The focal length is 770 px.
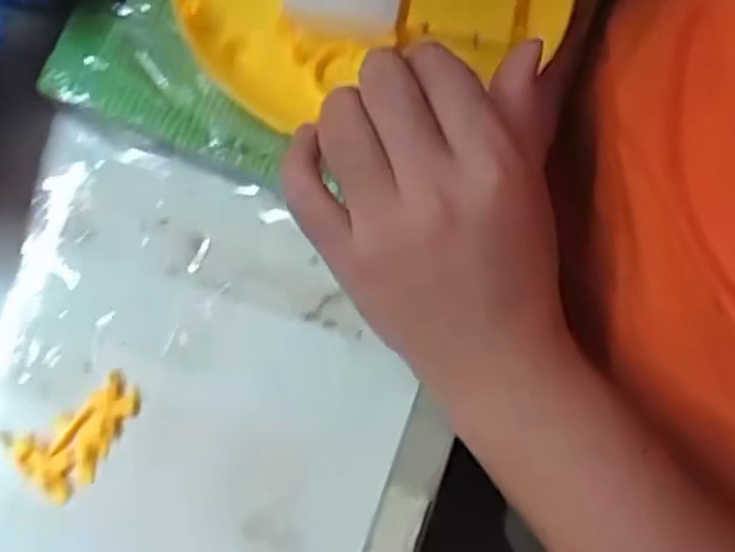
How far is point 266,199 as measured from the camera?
0.359m

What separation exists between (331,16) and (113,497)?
0.234 meters

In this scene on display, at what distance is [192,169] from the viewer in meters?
0.363

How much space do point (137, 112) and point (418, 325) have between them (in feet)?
0.565

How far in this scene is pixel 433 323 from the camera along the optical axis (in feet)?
0.976

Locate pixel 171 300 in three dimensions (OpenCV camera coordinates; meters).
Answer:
(-0.092, 0.011, 0.352)

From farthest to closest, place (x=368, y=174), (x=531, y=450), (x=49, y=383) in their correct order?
(x=49, y=383) → (x=531, y=450) → (x=368, y=174)

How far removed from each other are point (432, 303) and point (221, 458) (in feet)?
0.404

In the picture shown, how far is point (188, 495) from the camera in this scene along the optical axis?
0.337 metres

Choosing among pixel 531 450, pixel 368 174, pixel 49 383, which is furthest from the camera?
pixel 49 383

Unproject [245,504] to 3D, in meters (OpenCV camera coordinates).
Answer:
(-0.054, 0.099, 0.340)

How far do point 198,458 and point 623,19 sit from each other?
0.296 m

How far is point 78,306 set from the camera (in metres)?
0.351

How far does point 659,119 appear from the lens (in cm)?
33.9

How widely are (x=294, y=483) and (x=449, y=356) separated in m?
0.098

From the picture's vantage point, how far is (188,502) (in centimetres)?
33.7

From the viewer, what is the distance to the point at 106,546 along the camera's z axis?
1.069 feet

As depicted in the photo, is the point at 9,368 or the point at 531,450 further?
the point at 9,368

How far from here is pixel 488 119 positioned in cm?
28.3

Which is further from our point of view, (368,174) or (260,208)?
(260,208)

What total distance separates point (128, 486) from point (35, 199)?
0.144 metres

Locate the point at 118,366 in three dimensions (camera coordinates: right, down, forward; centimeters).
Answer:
(-11.3, 4.1, 34.4)
